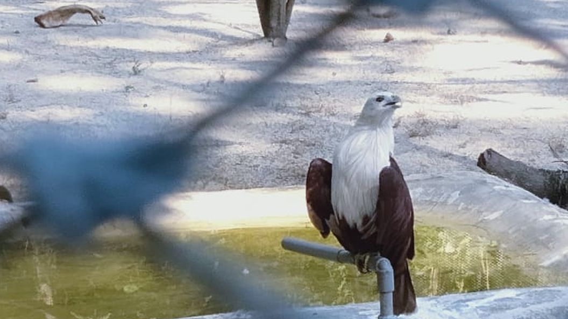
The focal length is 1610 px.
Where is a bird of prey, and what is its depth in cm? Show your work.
Location: (368, 196)
Edges: (366, 101), (395, 313)
Apparent size = √((395 - 366)² + (313 - 101)²) = 214 px
Real size ≈ 40.3 cm
Depth = focal length × real size / apparent size = 1610 × 40.3 / 214 = 303.2 cm
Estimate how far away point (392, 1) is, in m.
1.601
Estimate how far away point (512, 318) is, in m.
4.308
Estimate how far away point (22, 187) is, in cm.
160.1
